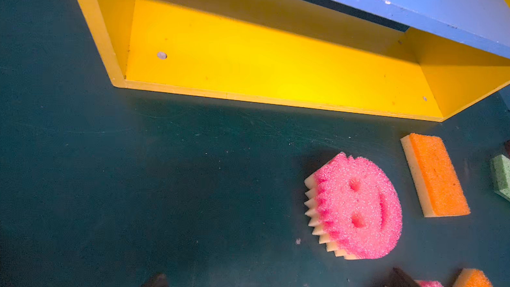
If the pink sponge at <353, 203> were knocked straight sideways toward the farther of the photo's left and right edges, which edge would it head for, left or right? left
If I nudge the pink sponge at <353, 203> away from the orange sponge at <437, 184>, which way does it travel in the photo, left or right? left
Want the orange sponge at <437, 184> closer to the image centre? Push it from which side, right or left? right
